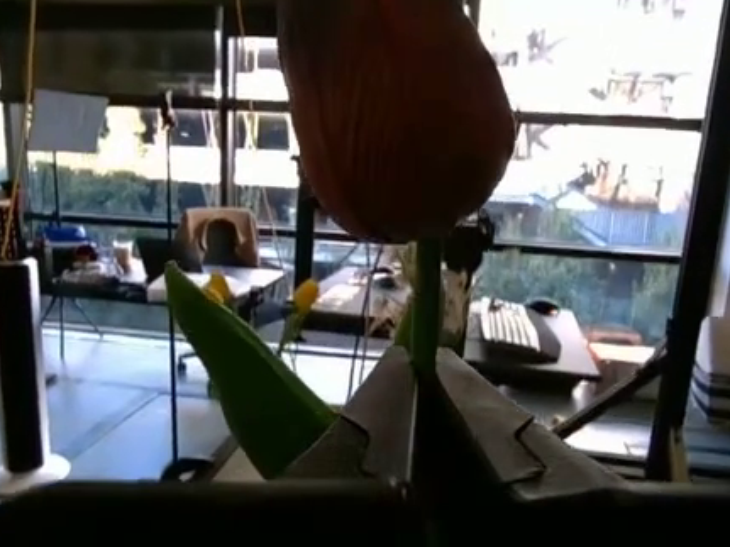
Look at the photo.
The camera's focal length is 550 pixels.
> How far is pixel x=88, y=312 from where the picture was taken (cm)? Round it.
That's 367 centimetres.
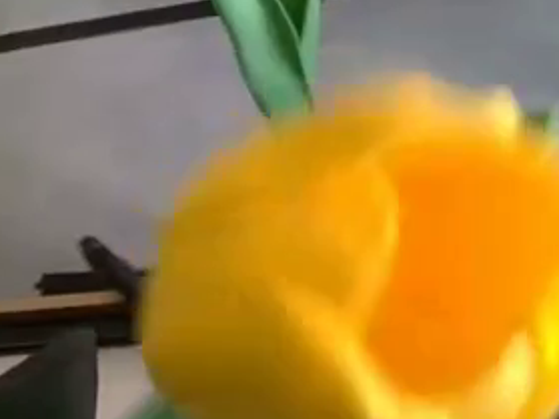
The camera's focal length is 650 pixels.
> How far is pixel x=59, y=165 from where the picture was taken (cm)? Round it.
That's 148 centimetres.
